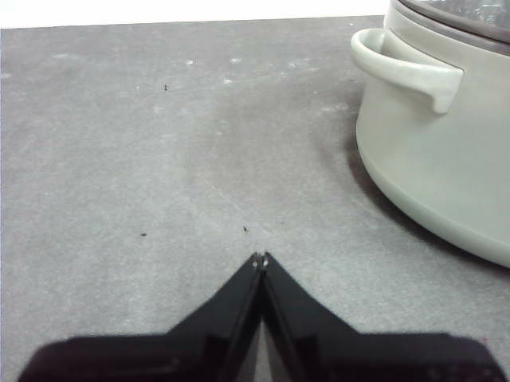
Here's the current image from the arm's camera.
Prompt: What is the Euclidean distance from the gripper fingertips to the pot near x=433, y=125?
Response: 13.9 centimetres in a straight line.

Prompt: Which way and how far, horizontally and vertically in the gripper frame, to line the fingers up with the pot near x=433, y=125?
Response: You'd move 9.8 centimetres right and 3.5 centimetres up.

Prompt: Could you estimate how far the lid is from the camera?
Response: I'd say 17.2 centimetres.

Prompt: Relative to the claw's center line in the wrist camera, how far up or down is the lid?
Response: That's 8.5 centimetres up, gripper frame.

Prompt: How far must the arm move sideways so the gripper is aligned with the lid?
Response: For the lid: 10.7 centimetres right.

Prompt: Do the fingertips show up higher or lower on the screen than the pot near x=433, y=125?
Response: In the picture, the fingertips appear lower than the pot near x=433, y=125.

